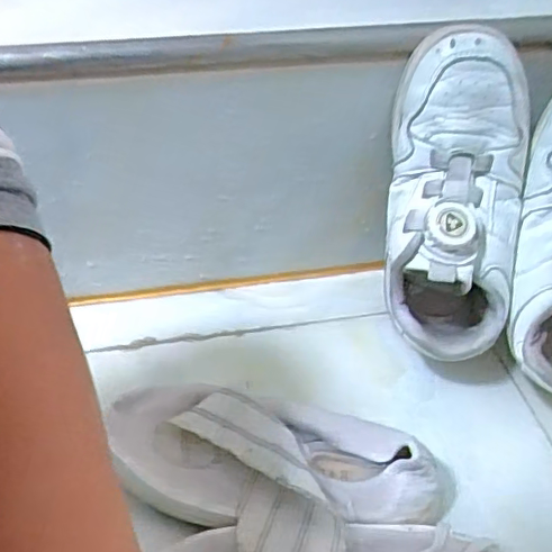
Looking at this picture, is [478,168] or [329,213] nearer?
[478,168]

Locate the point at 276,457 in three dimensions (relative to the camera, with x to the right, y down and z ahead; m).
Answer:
(0.000, 0.100, 0.346)

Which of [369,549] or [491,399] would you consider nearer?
[369,549]

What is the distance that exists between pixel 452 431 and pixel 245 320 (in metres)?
0.17

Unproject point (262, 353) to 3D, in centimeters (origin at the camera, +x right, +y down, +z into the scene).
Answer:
(-1.0, 5.6, 45.2)

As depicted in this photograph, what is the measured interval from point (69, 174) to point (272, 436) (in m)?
0.21

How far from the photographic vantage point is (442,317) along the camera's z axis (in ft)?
1.46

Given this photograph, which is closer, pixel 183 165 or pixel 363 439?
pixel 363 439

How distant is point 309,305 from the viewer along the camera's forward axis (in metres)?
0.48

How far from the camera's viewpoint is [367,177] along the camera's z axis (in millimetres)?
451

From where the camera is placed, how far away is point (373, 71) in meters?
0.40

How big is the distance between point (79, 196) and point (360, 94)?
0.20m

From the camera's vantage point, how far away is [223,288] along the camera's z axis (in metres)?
0.49

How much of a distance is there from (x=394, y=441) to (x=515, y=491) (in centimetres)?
7.9

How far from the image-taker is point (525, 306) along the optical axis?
15.39 inches

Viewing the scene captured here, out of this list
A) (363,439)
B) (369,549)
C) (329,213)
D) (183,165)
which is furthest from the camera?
(329,213)

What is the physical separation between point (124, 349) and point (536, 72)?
1.113 ft

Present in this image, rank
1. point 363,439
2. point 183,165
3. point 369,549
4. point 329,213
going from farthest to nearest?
point 329,213, point 183,165, point 363,439, point 369,549

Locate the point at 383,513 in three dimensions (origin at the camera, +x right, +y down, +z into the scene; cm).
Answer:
(5.8, 12.7, 33.7)

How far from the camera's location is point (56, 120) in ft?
1.24

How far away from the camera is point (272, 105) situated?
392mm

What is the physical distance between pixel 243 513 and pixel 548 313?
220mm

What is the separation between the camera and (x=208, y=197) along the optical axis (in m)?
0.44
